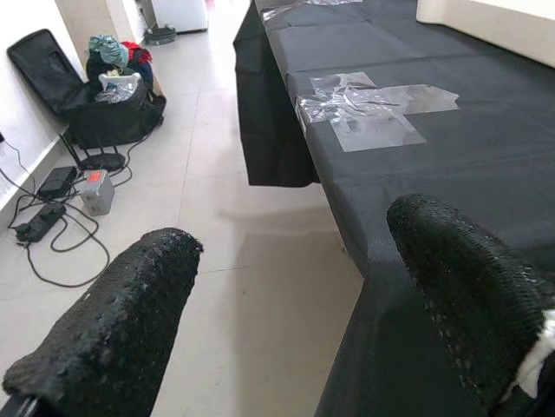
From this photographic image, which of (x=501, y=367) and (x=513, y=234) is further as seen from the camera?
(x=513, y=234)

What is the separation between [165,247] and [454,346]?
0.068 m

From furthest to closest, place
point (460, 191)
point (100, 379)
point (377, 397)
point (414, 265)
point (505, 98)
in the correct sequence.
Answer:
point (505, 98)
point (460, 191)
point (377, 397)
point (414, 265)
point (100, 379)

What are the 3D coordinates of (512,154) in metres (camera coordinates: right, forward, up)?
(0.151, 0.228, 0.035)

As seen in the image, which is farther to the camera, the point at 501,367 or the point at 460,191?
the point at 460,191

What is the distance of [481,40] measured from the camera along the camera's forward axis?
0.437 m

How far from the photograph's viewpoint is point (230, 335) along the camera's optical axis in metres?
0.958

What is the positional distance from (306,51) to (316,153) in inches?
9.69

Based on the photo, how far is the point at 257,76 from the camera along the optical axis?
0.931m

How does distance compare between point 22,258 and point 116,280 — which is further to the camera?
point 22,258

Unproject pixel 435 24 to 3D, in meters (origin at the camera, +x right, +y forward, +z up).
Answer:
(0.221, 0.500, 0.259)

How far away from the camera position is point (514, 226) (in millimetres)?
174

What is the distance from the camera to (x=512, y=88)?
1.019 ft

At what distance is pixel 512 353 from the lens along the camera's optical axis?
0.058 m

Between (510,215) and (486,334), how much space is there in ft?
0.468

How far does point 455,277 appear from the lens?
0.240ft

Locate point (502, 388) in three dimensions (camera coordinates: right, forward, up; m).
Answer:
(0.038, 0.061, -0.031)

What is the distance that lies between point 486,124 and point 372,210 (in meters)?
0.139

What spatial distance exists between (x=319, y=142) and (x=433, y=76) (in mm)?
167

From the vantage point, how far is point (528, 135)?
0.246m

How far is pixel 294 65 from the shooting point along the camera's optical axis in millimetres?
416

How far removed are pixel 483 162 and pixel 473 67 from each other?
0.620ft

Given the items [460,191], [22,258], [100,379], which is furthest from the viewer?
[22,258]
